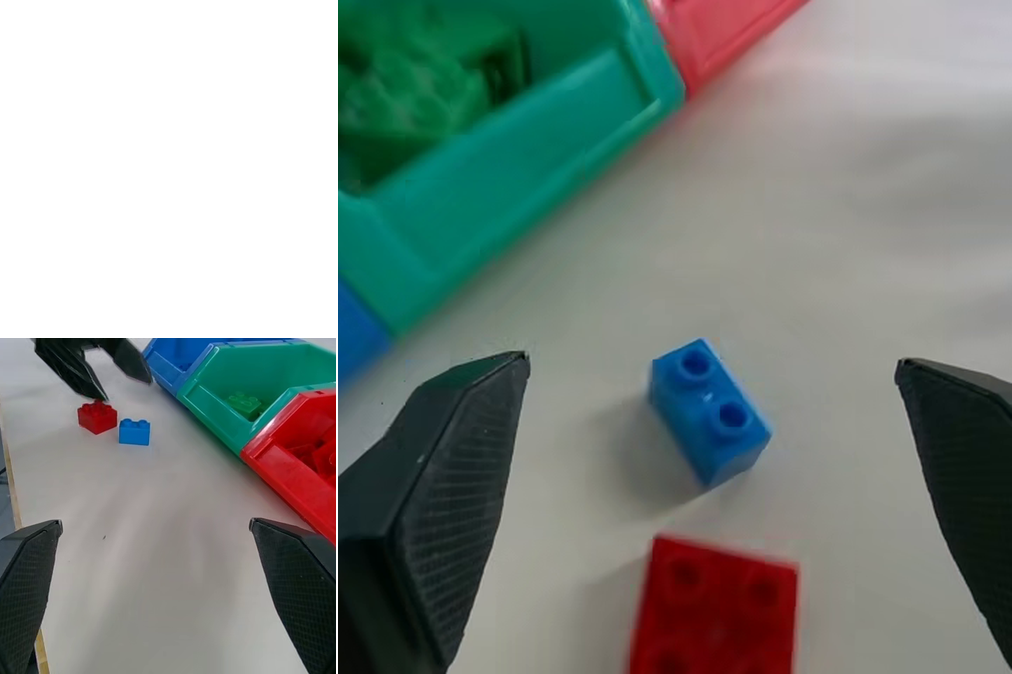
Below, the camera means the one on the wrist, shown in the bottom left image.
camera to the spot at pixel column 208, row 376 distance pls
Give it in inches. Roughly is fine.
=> The depth is 12 in.
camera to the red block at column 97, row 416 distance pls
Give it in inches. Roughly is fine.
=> The depth is 11 in.
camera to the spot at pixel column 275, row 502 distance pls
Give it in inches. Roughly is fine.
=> The depth is 10 in.
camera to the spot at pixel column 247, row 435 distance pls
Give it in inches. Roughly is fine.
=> The depth is 10 in.
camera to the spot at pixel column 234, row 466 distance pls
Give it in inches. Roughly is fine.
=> The depth is 11 in.
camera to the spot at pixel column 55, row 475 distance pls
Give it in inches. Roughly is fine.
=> The depth is 10 in.
